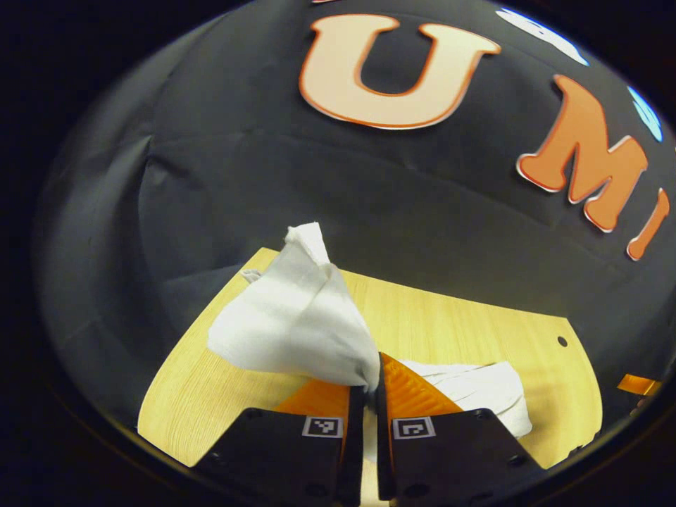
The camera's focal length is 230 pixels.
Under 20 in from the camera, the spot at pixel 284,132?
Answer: Yes.
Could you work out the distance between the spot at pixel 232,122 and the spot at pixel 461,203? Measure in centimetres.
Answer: 54.7 cm.
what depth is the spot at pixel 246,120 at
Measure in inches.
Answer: 15.2 in.
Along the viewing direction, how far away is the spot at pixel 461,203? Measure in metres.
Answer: 0.397 m.
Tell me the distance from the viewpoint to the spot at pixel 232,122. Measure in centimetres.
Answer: 38.9 cm.
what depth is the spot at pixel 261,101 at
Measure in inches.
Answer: 13.9 in.
